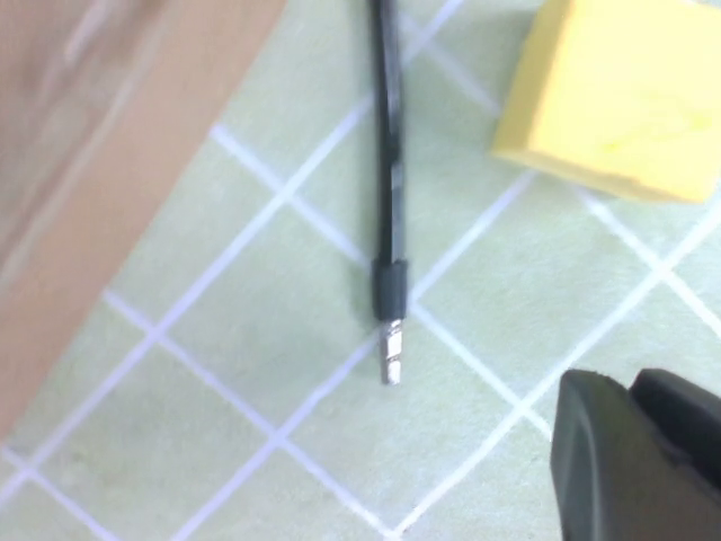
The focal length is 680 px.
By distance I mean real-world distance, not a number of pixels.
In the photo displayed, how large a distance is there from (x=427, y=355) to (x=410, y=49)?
76mm

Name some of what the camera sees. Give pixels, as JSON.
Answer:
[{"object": "yellow cube", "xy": [615, 96]}]

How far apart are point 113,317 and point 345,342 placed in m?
0.06

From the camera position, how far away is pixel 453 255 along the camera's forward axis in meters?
0.17

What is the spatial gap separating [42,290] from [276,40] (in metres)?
0.08

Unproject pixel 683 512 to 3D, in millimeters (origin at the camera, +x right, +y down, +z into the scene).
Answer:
(32, 23, 68)

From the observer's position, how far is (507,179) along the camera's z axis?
17.1 centimetres

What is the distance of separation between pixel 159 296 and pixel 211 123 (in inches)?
1.77

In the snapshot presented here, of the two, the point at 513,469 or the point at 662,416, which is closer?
the point at 662,416

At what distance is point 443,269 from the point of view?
0.17 metres

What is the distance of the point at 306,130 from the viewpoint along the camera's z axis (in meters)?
0.17

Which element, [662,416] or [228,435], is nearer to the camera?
[662,416]

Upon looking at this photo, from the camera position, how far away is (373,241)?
0.17 metres

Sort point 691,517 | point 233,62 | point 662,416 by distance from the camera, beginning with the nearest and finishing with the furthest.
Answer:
point 691,517 → point 662,416 → point 233,62

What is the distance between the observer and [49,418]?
0.17m

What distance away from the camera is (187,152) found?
16.7 cm

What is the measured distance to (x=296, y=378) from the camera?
0.577 feet

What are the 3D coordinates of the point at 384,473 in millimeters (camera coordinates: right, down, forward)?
(7, 49, 179)
